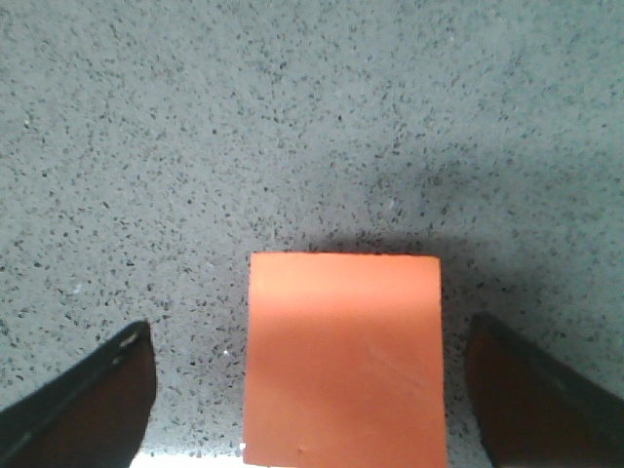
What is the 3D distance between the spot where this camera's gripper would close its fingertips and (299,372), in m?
0.030

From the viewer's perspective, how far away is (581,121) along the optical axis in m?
0.226

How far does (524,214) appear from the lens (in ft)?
0.709

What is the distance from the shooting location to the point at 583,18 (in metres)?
0.240

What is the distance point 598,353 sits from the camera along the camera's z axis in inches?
7.89

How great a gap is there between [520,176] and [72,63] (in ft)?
0.730

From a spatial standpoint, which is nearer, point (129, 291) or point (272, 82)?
point (129, 291)

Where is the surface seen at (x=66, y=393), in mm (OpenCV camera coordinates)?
(-41, 29, 82)

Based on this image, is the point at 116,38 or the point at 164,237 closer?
the point at 164,237

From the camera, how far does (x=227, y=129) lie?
0.230 metres

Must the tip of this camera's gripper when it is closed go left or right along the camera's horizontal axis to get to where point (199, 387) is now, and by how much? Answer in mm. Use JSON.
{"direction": "left", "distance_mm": 49}

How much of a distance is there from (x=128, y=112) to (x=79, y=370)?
0.561 ft

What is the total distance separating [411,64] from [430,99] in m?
0.021

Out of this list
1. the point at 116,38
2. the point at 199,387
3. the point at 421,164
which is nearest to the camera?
the point at 199,387

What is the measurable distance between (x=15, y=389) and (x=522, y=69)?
27.0 cm

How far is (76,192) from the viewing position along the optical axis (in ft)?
0.735

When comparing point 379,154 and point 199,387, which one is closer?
point 199,387

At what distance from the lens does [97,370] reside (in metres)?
0.089

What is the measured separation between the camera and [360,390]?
141 mm

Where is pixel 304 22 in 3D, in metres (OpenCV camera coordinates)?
(-0.002, -0.101, 0.244)

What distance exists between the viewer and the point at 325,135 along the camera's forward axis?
0.228 m

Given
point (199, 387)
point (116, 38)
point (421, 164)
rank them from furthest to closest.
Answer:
point (116, 38)
point (421, 164)
point (199, 387)

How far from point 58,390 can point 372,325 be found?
89mm

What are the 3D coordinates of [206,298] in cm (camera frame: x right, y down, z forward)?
(-4.5, 3.3, 21.0)

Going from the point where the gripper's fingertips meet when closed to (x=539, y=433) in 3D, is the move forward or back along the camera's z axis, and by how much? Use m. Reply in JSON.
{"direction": "back", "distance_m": 0.034}

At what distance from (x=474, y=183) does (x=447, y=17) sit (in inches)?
3.48

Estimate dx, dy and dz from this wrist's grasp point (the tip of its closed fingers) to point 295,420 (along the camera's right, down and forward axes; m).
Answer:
(-0.007, 0.025, 0.024)
